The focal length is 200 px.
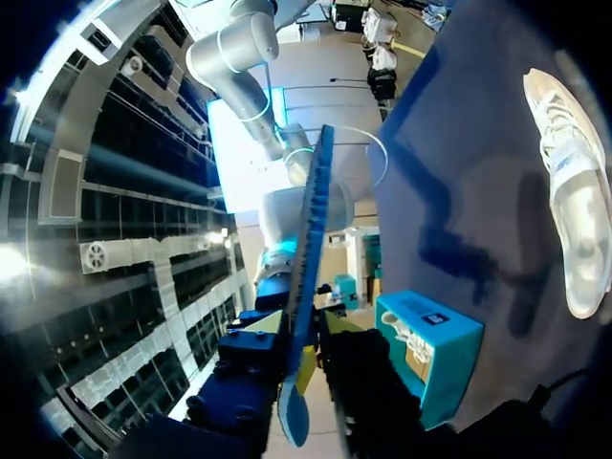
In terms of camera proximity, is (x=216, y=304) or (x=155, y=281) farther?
(x=216, y=304)

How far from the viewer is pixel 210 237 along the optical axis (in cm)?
525.8

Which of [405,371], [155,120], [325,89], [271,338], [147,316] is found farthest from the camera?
[155,120]

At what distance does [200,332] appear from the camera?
4.14 metres

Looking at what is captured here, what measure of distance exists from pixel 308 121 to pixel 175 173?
3571mm

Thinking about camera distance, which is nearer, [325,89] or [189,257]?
[325,89]

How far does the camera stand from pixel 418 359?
1.257 ft

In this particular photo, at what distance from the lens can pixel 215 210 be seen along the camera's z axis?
18.082 feet

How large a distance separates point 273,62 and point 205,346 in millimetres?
5969

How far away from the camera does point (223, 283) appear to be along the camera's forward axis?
5.41 meters

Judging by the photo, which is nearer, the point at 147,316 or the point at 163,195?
the point at 147,316

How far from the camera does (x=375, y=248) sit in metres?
1.83

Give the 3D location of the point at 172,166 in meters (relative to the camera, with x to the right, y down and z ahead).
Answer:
(-3.037, -1.565, 3.772)

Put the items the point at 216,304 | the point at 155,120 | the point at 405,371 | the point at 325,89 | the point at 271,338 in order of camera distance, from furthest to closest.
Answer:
the point at 216,304 → the point at 155,120 → the point at 325,89 → the point at 405,371 → the point at 271,338

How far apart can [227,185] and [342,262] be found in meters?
1.49

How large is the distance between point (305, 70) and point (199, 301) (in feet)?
16.80

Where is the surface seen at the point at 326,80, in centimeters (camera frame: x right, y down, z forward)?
(27.3, -186.6, 192.6)

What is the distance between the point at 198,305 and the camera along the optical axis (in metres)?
4.27

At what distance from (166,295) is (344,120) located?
14.423 ft

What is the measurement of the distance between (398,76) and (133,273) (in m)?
4.93

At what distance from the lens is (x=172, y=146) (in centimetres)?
372.8

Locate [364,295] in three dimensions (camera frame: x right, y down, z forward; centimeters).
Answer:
(58.4, 58.1, 182.6)

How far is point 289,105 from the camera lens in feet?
6.55
